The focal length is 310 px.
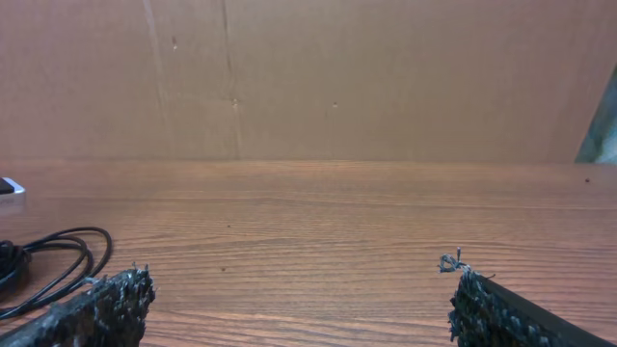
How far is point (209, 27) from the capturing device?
545mm

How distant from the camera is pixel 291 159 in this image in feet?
2.111

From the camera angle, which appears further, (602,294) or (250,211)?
(250,211)

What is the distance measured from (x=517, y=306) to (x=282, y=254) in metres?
0.327

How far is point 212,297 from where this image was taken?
0.323m

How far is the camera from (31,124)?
0.644 m

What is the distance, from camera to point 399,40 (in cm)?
53.5

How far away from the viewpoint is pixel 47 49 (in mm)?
576

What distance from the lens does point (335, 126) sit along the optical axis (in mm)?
608

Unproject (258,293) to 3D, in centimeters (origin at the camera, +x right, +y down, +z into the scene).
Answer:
(-4.9, 12.8, 32.7)

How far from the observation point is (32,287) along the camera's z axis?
339 mm

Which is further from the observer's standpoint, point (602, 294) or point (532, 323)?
point (602, 294)

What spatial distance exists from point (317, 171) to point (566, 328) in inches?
20.93

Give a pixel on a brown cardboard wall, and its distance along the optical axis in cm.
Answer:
(318, 78), 57.1 cm

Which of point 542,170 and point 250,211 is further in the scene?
point 542,170

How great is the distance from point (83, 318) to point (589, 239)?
1.743 feet

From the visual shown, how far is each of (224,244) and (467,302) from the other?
1.151 ft

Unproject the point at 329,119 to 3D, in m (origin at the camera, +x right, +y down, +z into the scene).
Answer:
(0.045, -0.102, 0.602)

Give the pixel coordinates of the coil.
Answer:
(11,261)
